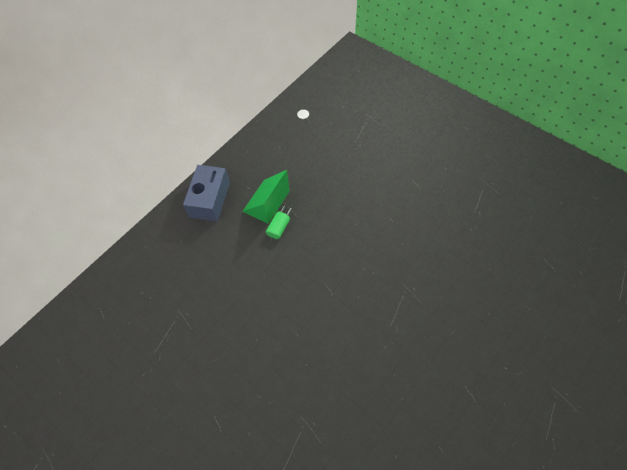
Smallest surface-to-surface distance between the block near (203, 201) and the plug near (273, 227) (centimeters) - 9.5cm
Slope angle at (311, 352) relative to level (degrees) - 0 degrees
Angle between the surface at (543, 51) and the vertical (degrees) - 0 degrees
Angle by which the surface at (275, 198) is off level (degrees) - 90 degrees
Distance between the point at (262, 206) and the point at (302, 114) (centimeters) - 26.9cm
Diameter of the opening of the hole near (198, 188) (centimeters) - 2.4cm
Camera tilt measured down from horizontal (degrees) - 62 degrees
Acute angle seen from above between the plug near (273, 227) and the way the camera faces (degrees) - 27 degrees
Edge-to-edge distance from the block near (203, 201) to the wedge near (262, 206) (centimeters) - 3.9cm
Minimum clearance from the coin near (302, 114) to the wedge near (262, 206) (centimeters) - 16.6cm
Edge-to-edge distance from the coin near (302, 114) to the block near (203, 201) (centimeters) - 20.4cm
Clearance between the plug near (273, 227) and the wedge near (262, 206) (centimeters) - 0.6cm
